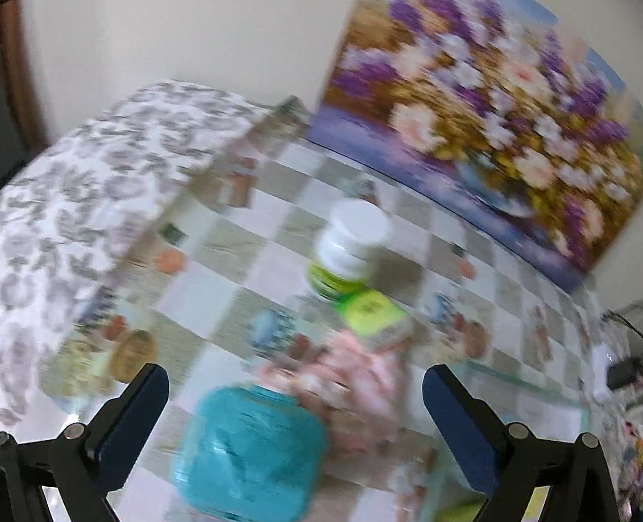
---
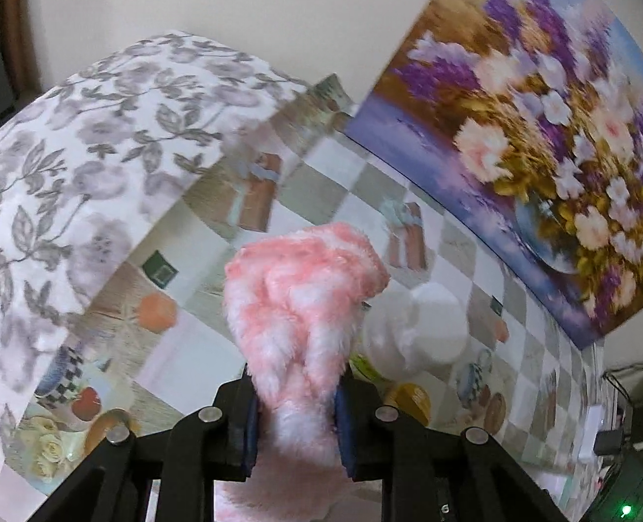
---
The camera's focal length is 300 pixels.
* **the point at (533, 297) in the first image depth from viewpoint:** 409 mm
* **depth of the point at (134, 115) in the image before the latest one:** 419 mm
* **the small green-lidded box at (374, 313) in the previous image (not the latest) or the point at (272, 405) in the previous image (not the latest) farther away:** The small green-lidded box at (374, 313) in the previous image (not the latest)
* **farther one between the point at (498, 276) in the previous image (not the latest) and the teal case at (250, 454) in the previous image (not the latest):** The point at (498, 276) in the previous image (not the latest)
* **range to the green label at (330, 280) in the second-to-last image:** 273 mm
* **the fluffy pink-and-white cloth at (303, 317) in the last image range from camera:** 94 mm
